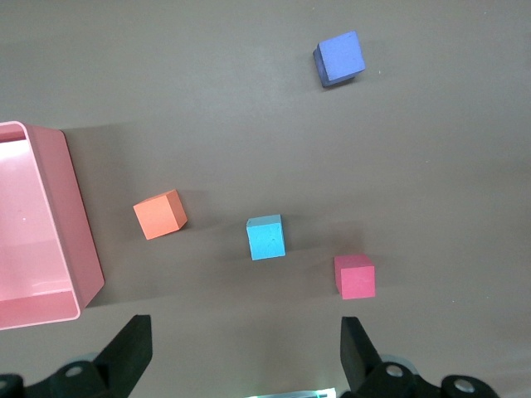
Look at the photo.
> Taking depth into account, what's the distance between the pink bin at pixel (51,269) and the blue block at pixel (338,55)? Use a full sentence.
The vector from the pink bin at pixel (51,269) to the blue block at pixel (338,55) has a length of 64.3cm.
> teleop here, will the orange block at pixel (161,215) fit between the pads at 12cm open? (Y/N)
Y
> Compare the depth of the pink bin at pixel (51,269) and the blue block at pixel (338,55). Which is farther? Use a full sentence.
Seen from the camera, of the pink bin at pixel (51,269) and the blue block at pixel (338,55) the further one is the pink bin.
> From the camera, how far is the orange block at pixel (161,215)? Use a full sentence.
Relative to the camera, the orange block at pixel (161,215) sits at a depth of 53.3cm.
